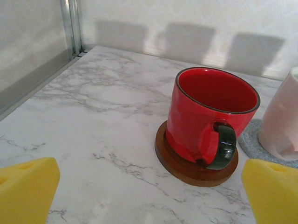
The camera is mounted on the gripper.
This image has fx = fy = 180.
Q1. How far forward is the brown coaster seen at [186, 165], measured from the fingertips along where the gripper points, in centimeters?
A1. Close to 8.5 centimeters.

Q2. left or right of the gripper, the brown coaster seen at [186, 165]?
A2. The brown coaster seen at [186, 165]? right.

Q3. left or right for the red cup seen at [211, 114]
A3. My answer: right.

